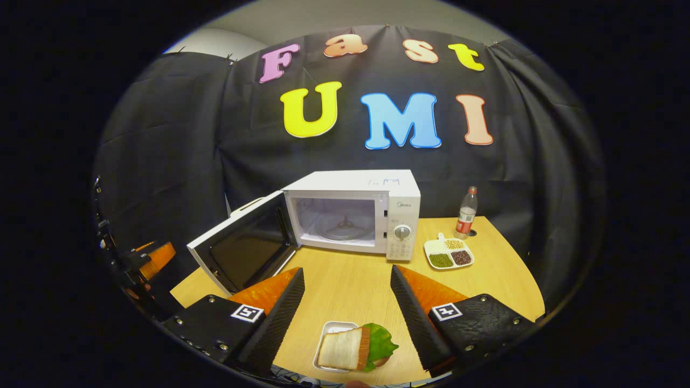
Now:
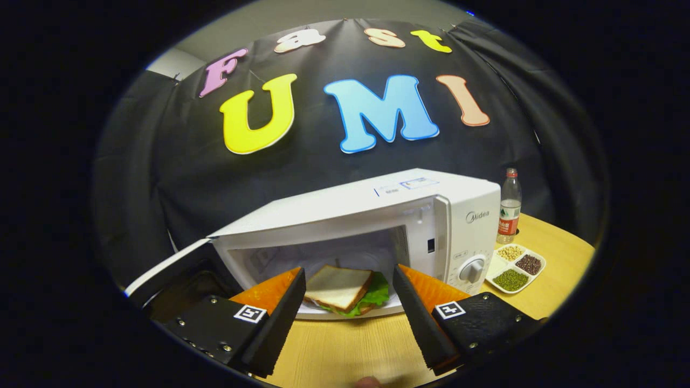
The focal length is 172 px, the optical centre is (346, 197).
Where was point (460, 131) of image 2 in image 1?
[461, 146]
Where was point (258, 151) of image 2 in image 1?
[309, 137]
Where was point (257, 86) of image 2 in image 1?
[310, 86]
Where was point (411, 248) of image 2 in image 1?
[376, 213]
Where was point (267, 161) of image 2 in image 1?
[315, 145]
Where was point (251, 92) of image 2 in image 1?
[306, 91]
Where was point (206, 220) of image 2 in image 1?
[262, 176]
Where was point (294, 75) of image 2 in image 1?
[339, 83]
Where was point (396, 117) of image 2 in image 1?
[409, 128]
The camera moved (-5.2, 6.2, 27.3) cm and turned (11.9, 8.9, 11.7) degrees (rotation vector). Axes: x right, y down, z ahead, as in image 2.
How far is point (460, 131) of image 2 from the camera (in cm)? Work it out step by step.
In image 1: (461, 146)
Lens distortion: too large to triangulate
Estimated depth ≈ 48.8 cm
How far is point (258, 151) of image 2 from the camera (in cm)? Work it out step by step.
In image 1: (309, 137)
Lens distortion: too large to triangulate
Estimated depth ≈ 49.2 cm
